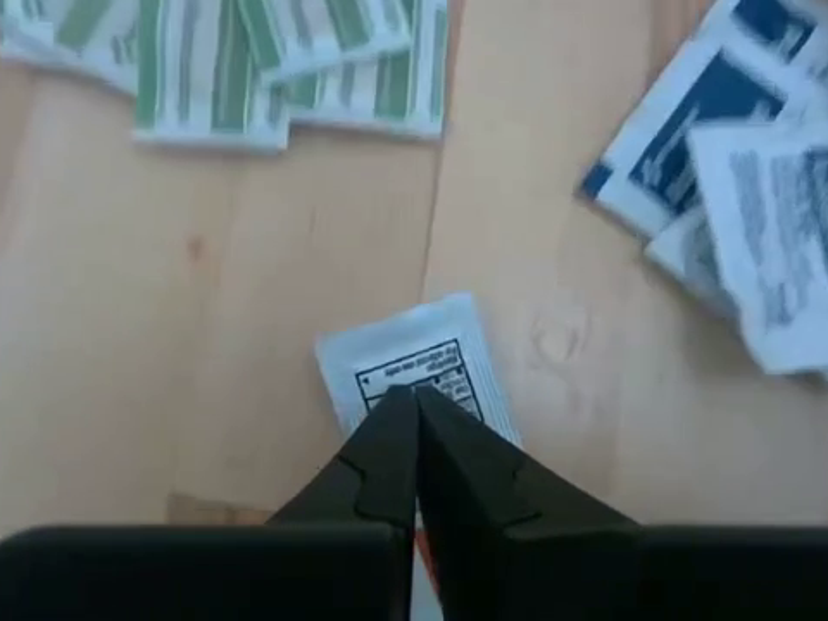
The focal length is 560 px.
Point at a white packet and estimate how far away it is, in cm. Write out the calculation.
Pixel: (802, 181)
Endpoints: (800, 125), (813, 368)
Span in pixels = √((813 − 800)² + (368 − 125)²) = 243 px
Actual span ≈ 5.1 cm
Depth = focal length × actual span ÷ span in pixels = 560 × 5.1 ÷ 243 = 11.8 cm
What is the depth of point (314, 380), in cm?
11.6
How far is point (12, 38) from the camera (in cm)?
12.5
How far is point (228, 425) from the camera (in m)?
0.11
